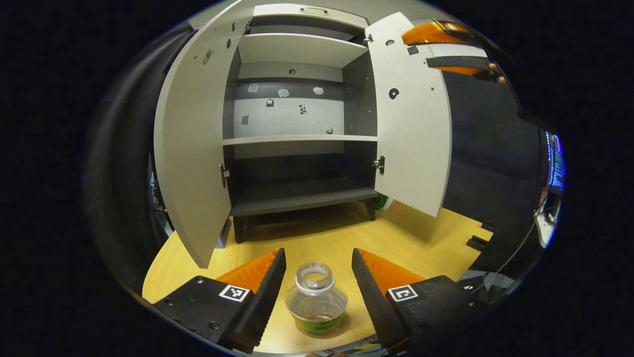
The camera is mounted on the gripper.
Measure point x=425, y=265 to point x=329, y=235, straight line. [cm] Around 29.9 cm.
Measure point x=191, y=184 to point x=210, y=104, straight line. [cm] Around 17.8 cm.
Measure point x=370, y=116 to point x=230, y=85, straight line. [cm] Around 49.9 cm.
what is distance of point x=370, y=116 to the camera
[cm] Its depth is about 51.1 cm.
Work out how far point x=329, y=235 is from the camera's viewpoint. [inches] I'd estimate 18.2 in.
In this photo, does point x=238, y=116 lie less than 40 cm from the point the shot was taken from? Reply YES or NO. NO.
